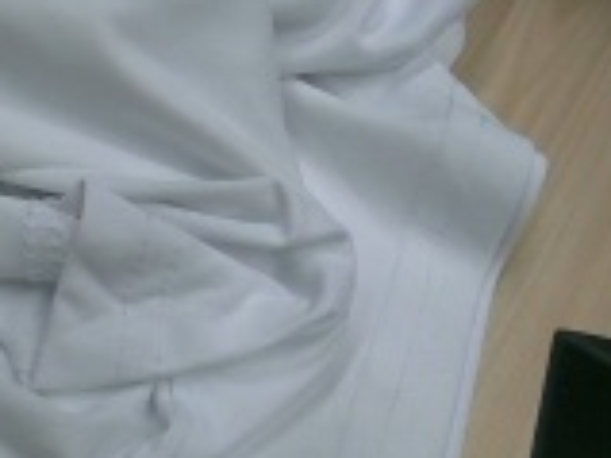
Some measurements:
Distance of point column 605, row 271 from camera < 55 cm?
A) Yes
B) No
A
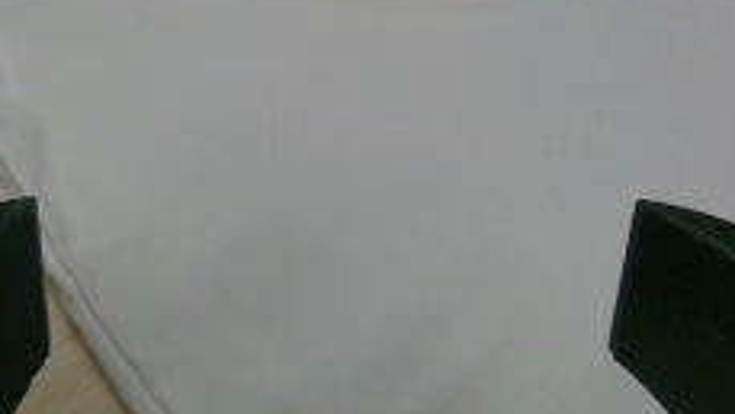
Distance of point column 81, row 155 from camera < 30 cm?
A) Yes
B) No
A
